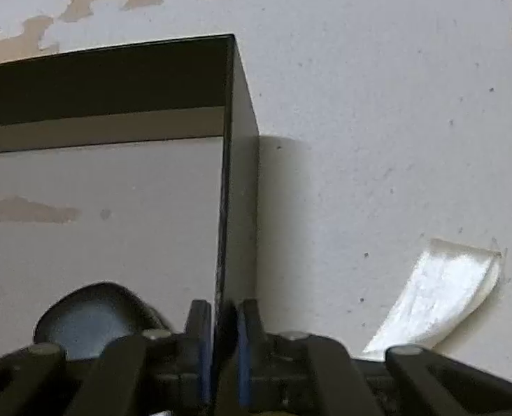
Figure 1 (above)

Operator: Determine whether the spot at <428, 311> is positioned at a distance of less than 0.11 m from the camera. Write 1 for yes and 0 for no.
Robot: 0
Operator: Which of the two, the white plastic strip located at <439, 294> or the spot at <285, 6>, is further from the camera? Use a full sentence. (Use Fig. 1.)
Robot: Given the white plastic strip located at <439, 294> and the spot at <285, 6>, the farther one from the lens is the spot at <285, 6>.
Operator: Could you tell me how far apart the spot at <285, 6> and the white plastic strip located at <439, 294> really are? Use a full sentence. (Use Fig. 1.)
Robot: The straight-line distance between the spot at <285, 6> and the white plastic strip located at <439, 294> is 0.186 m.
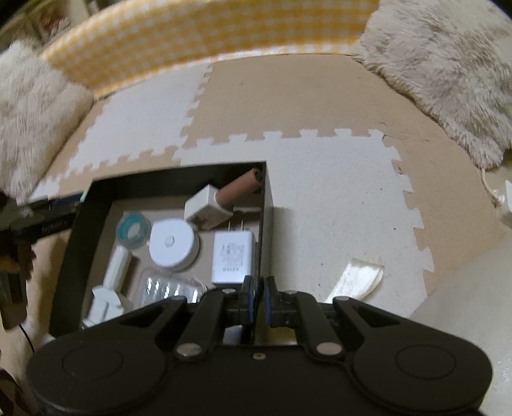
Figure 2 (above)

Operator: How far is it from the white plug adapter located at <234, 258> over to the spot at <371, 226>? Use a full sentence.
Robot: In the real scene, the white plug adapter located at <234, 258> and the spot at <371, 226> are separated by 0.139 m, point to point.
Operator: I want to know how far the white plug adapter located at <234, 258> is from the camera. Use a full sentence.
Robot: The depth of the white plug adapter located at <234, 258> is 0.199 m.
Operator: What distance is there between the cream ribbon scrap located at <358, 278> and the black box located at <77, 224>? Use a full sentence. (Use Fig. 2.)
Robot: The vector from the cream ribbon scrap located at <358, 278> to the black box located at <77, 224> has a length of 0.280 m.
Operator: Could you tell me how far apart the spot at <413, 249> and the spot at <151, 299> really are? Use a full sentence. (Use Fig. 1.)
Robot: A straight line from the spot at <413, 249> to the spot at <151, 299> would be 0.114 m long.
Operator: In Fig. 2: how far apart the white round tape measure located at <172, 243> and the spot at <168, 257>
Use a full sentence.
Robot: The estimated distance from the spot at <168, 257> to the white round tape measure located at <172, 243> is 0.015 m.
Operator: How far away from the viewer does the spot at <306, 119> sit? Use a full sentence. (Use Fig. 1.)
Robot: Measured from the camera, the spot at <306, 119> is 0.251 m away.
